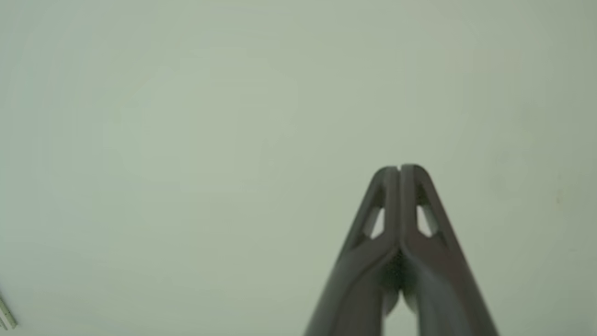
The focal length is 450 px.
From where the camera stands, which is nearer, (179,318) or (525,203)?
(525,203)

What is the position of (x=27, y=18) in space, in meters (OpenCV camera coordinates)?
(-0.338, -0.189, 0.627)

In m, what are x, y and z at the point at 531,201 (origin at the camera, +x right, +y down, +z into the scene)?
(0.381, 0.057, 0.697)

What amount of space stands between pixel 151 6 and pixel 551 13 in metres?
0.518

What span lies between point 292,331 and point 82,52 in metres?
0.587

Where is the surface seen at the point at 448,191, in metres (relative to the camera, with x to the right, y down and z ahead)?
(0.240, 0.040, 0.704)

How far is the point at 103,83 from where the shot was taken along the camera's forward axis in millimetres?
664

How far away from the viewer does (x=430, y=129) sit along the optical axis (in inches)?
25.76

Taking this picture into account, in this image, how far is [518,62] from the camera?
584 millimetres

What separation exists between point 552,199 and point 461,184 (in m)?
0.158

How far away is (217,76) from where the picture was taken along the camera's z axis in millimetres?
642

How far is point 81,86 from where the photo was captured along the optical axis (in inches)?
26.40

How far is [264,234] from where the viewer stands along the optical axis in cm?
77.8

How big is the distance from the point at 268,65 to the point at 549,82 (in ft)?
1.306

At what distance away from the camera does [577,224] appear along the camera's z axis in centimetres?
70.9

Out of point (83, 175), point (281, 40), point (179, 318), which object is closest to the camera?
point (281, 40)

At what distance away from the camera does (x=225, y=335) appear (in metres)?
0.908

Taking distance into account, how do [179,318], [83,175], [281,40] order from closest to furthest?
[281,40], [83,175], [179,318]

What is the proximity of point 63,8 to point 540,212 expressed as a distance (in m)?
0.751

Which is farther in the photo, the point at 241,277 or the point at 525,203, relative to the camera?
the point at 241,277

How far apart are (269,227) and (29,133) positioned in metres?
0.368

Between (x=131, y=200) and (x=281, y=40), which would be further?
(x=131, y=200)

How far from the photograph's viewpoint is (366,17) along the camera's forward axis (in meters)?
0.580
